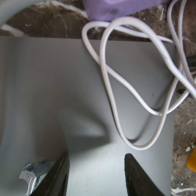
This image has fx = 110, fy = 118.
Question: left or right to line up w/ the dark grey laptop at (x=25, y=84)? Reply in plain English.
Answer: In the photo, the dark grey laptop at (x=25, y=84) is found to the left of the gripper.

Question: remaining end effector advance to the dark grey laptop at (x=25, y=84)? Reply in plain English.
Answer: Counting only the direction the gripper points, the dark grey laptop at (x=25, y=84) is ahead of the jaw tips by 0.015 meters.

